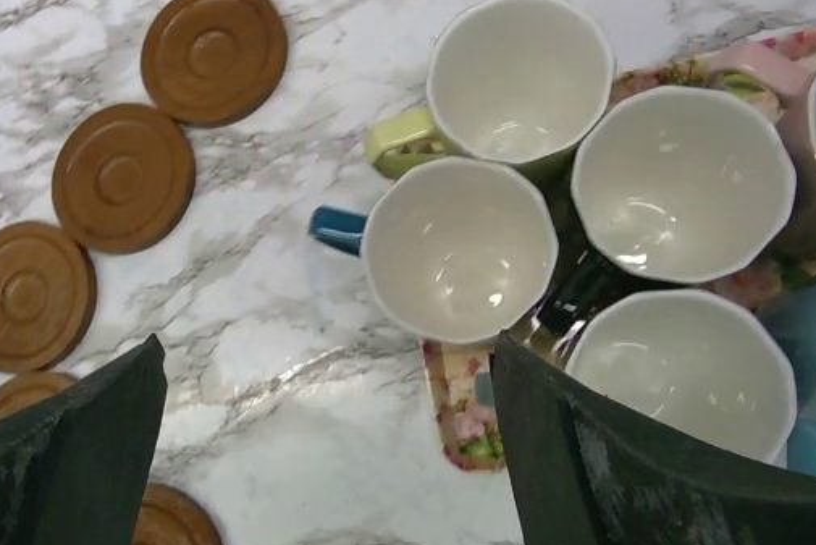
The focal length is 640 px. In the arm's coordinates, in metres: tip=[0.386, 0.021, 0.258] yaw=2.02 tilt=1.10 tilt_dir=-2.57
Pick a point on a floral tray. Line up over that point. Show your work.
Floral tray: at (458, 369)
Where the gripper would land: (435, 389)
Error right in the image ≈ 0.012 m
Error up in the image ≈ 0.012 m
Image right, in the arm's axes = (cos(yaw), sin(yaw)) = (cos(2.02), sin(2.02)) = (-0.434, 0.901)
Image up, in the arm's axes = (-sin(yaw), cos(yaw)) = (-0.901, -0.434)
Move = error right * image right + error up * image up = 0.012 * (-0.434, 0.901) + 0.012 * (-0.901, -0.434) = (-0.016, 0.006) m
New position = tip + move = (0.386, 0.021) + (-0.016, 0.006) = (0.370, 0.027) m
Distance to move = sqrt((-0.016)^2 + 0.006^2) = 0.017 m
Lined up before the move (within 0.02 m)? 0.017 < 0.02, so yes
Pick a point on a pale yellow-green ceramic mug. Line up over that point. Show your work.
Pale yellow-green ceramic mug: at (522, 65)
Where the gripper would land: (435, 389)
Error right in the image ≈ 0.057 m
Error up in the image ≈ 0.147 m
Image right, in the arm's axes = (cos(yaw), sin(yaw)) = (cos(2.02), sin(2.02)) = (-0.434, 0.901)
Image up, in the arm's axes = (-sin(yaw), cos(yaw)) = (-0.901, -0.434)
Move = error right * image right + error up * image up = 0.057 * (-0.434, 0.901) + 0.147 * (-0.901, -0.434) = (-0.157, -0.012) m
New position = tip + move = (0.386, 0.021) + (-0.157, -0.012) = (0.229, 0.009) m
Distance to move = sqrt((-0.157)^2 + (-0.012)^2) = 0.157 m
Lined up before the move (within 0.02 m)? 0.157 >= 0.02, so no
